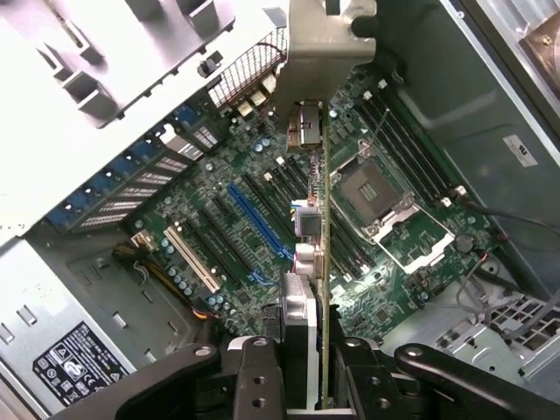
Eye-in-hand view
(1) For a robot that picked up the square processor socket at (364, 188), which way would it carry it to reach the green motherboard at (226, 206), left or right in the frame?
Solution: left
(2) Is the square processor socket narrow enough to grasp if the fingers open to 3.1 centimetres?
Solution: no
